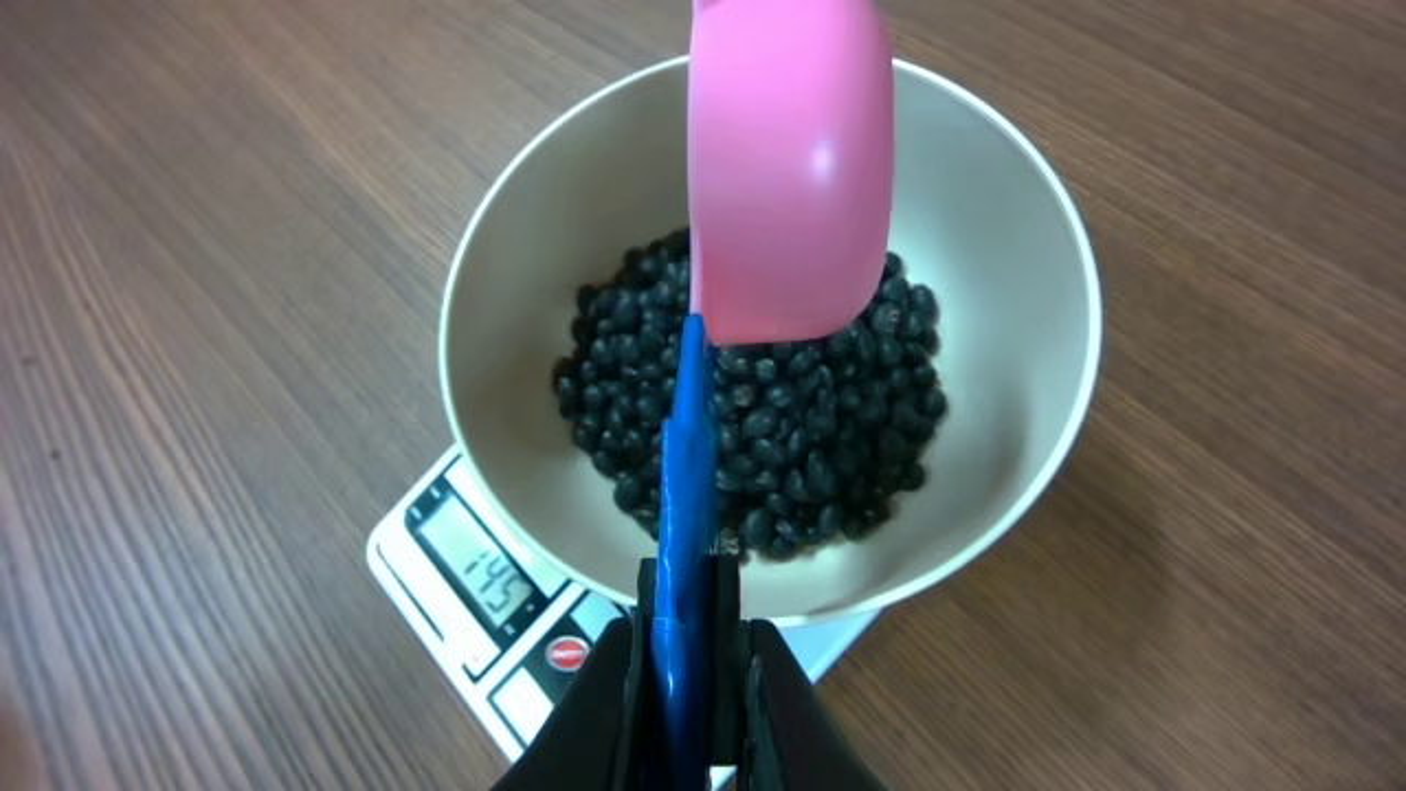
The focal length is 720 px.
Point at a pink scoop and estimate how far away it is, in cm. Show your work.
Location: (787, 56)
Edge pixels: (688, 172), (893, 172)
Apparent span = 893 − 688 = 205 px
True span ≈ 3.5 cm
Distance from the camera = focal length × true span ÷ apparent span = 720 × 3.5 ÷ 205 = 12.3 cm
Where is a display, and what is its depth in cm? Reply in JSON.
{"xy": [495, 583], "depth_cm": 25.2}
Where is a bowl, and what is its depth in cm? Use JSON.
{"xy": [587, 196], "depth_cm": 23.2}
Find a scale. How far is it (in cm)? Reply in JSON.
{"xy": [510, 622], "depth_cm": 24.6}
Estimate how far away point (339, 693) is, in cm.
26.6
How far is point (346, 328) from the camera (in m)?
0.33
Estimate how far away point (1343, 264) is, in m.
0.26
